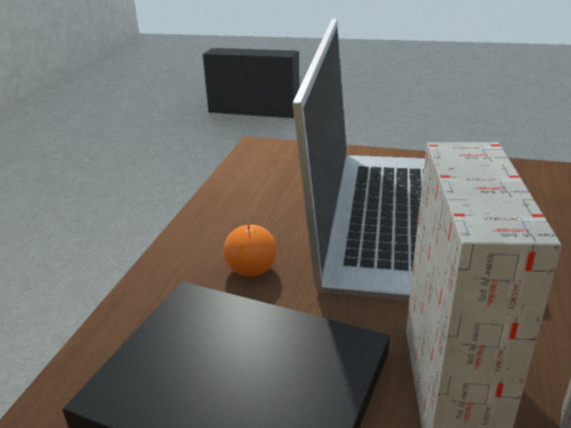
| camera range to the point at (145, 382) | 0.499 m. |
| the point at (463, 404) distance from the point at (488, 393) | 0.020 m. |
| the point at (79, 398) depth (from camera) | 0.485 m. |
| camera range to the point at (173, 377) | 0.504 m. |
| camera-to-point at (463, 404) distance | 0.421 m. |
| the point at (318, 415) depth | 0.466 m. |
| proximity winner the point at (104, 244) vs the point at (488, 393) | The point at (488, 393). |
